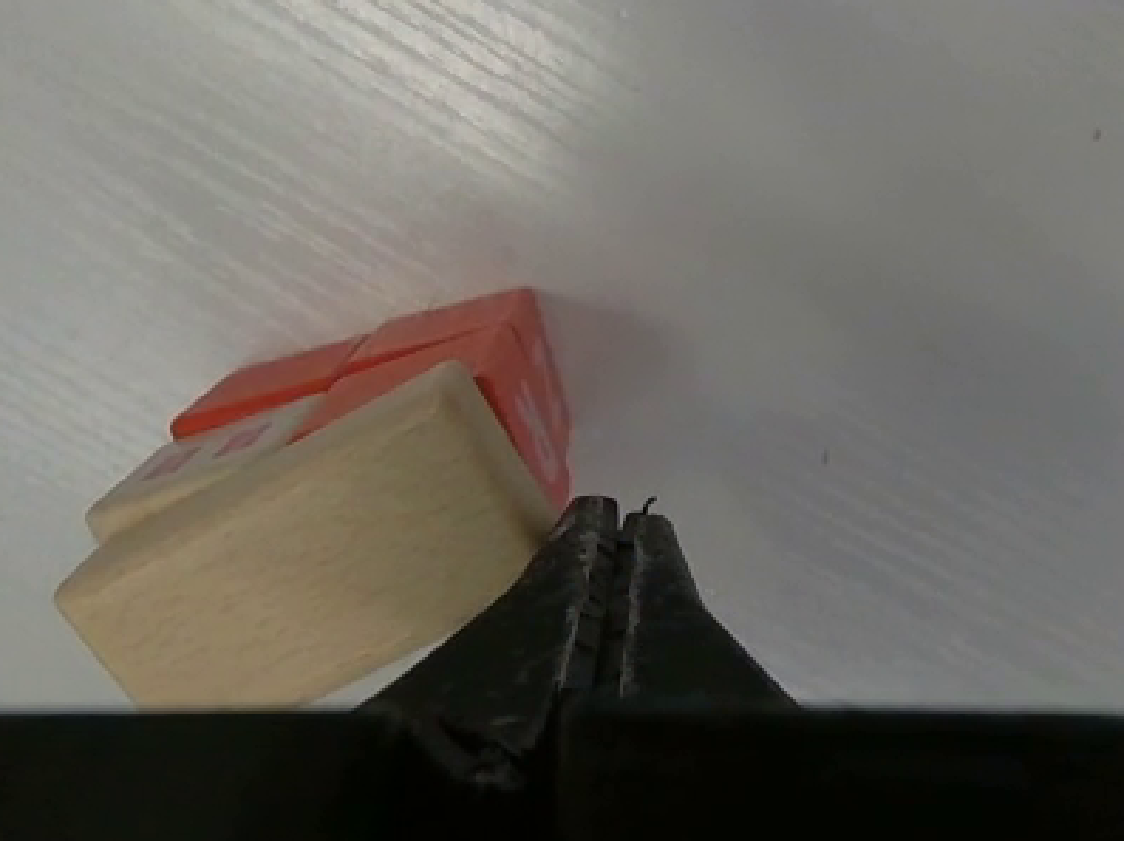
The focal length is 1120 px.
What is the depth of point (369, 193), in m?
0.200
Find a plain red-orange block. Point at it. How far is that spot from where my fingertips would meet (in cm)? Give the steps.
Where the fingertips would meet: pixel (620, 531), depth ≈ 14.9 cm
Plain red-orange block: pixel (273, 383), depth ≈ 18.8 cm
Forward = object depth - fingertip depth = 18.8 - 14.9 = 3.9 cm
Right of the fingertips ≈ -6.0 cm
Down from the fingertips ≈ -2.1 cm
Distance = √(forward² + right² + down²) = √(3.9² + (-6.0)² + (-2.1)²) = 7.5 cm
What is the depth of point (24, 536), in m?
0.219
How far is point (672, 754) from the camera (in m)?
0.033
